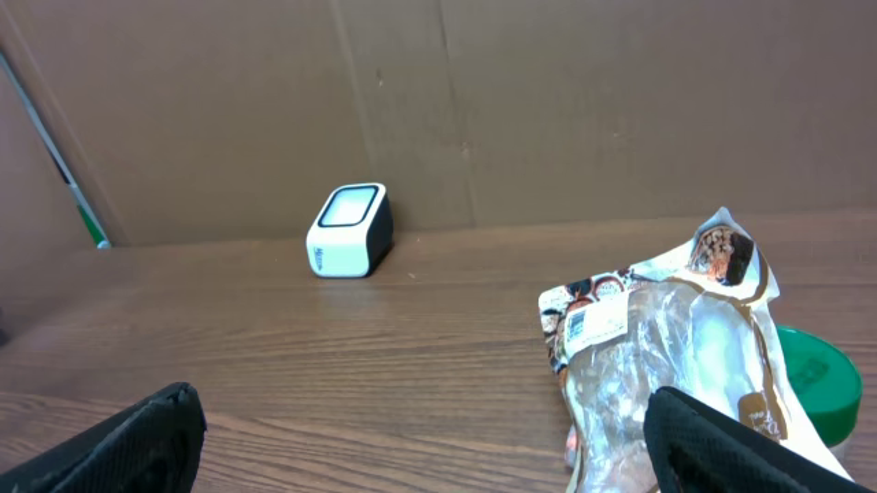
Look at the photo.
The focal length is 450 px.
[request] Quick one: the white barcode label wider than 2 cm? True or false?
[reply] true
[request] Would moving the white barcode label left or right bring it to the horizontal centre of the image?
[reply] left
